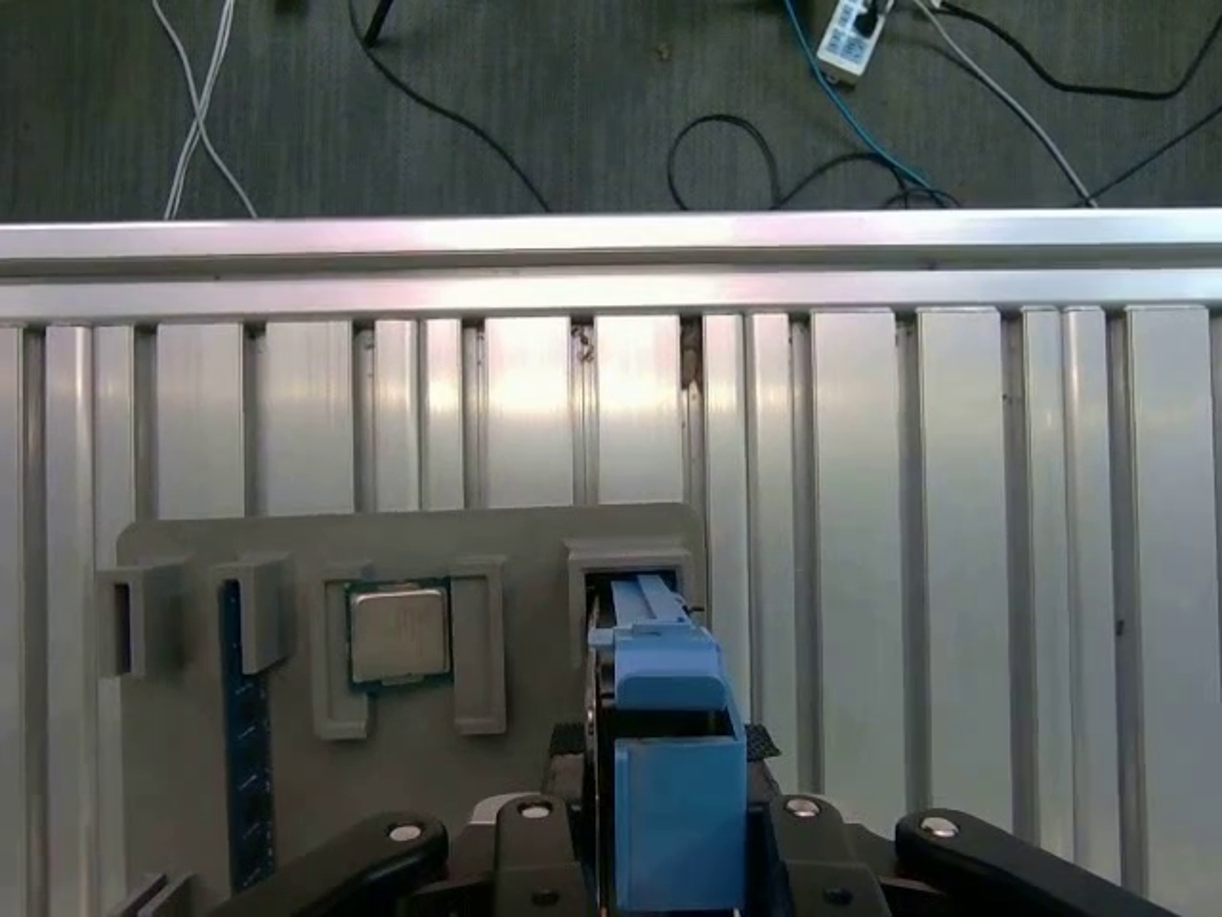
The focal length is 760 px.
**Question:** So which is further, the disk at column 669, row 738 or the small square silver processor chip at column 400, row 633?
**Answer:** The farther one is the small square silver processor chip.

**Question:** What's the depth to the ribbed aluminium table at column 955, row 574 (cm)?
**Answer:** 27.9 centimeters or so.

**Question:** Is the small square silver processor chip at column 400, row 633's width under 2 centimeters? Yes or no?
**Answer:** No.

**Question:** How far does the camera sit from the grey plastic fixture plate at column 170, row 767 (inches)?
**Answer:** Somewhere near 10.4 inches.

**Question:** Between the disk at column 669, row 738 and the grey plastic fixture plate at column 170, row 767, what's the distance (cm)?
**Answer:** I get 22.5 centimeters.

